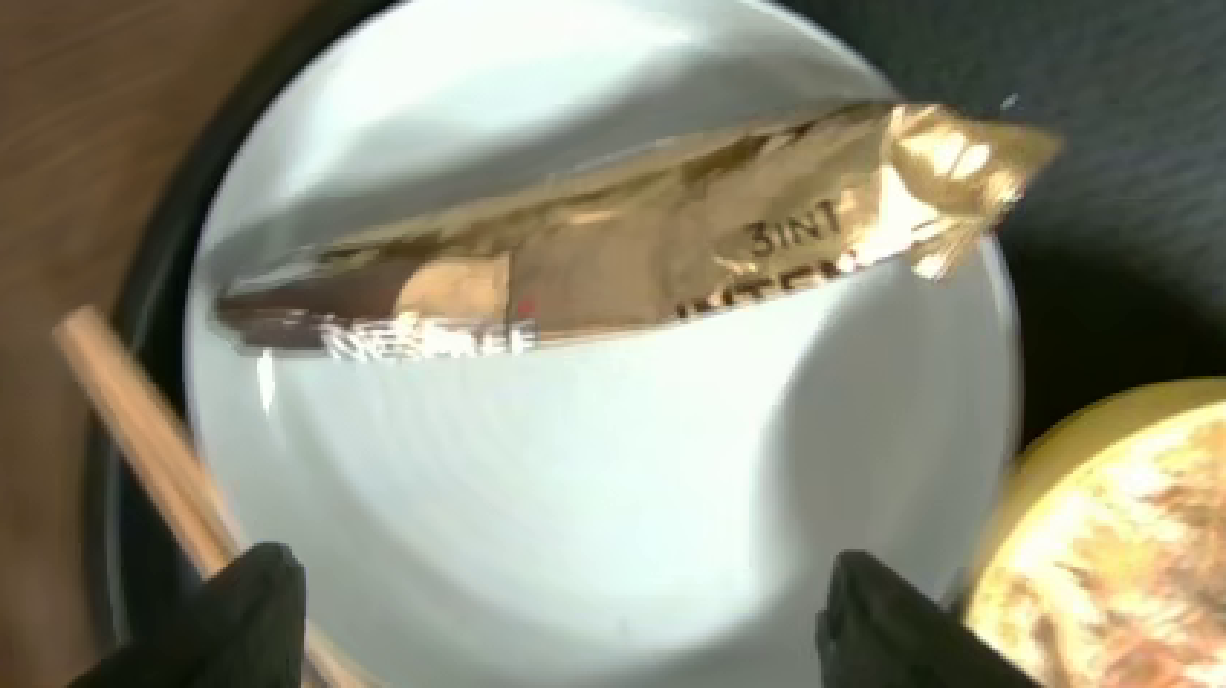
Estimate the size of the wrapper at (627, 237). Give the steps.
Physical span ≈ 17.8 cm
Endpoints: (216, 308), (1042, 166)
Span in the image = √((1042 - 216)² + (308 - 166)²) = 838 px
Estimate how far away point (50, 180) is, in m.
0.254
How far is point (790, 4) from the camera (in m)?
0.210
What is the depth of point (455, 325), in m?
0.197
